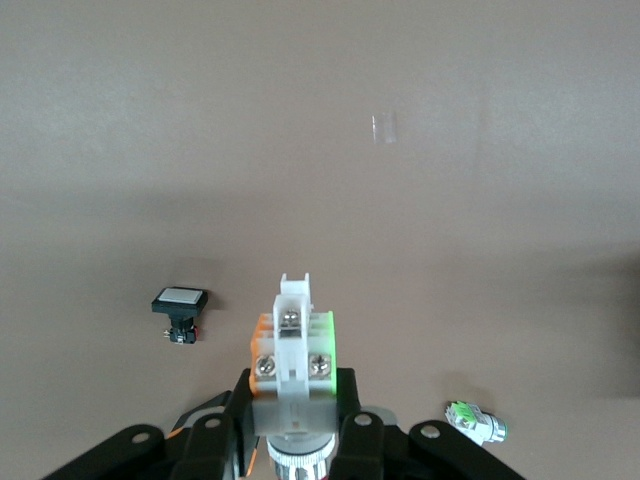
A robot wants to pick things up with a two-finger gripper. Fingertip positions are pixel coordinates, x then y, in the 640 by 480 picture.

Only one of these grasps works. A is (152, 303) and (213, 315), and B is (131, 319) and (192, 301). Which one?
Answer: A

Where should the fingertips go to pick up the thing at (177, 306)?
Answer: [[178, 348], [188, 280]]

